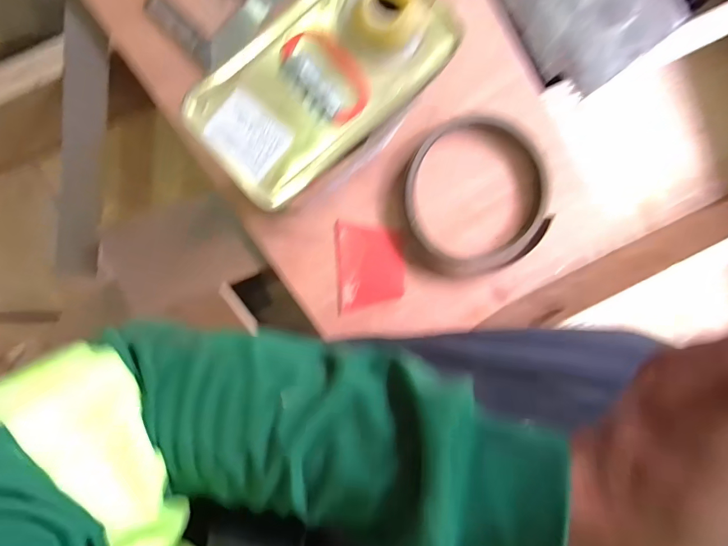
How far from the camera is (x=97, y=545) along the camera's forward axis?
0.520 feet

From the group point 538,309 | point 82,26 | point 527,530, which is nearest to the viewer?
point 527,530

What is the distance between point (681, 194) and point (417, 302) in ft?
1.830

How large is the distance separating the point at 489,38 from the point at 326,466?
19.80 inches

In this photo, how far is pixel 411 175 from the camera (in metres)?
0.467

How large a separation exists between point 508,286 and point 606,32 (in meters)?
0.342

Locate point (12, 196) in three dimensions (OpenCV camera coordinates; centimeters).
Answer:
(-53.9, -11.7, 59.8)

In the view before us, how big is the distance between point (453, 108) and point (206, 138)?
13.34 inches

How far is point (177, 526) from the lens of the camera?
0.197 m

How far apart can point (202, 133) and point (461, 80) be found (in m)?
0.358

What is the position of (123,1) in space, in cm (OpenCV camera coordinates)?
(-26.1, -29.5, 42.4)

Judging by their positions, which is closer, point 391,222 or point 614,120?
point 391,222

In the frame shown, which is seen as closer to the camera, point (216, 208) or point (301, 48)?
point (301, 48)

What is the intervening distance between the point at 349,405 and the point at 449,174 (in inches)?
14.54

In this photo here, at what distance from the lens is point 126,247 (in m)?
0.482

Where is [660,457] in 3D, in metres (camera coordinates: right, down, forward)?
(0.102, 0.064, 0.134)

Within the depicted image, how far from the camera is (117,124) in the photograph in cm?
59.6

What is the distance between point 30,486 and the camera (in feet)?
0.484

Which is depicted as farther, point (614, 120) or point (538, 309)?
point (614, 120)

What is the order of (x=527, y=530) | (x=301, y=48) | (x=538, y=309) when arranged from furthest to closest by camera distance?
(x=538, y=309) > (x=301, y=48) > (x=527, y=530)

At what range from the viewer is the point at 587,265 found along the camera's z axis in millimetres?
696

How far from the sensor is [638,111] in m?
0.681

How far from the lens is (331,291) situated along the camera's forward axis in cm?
50.2
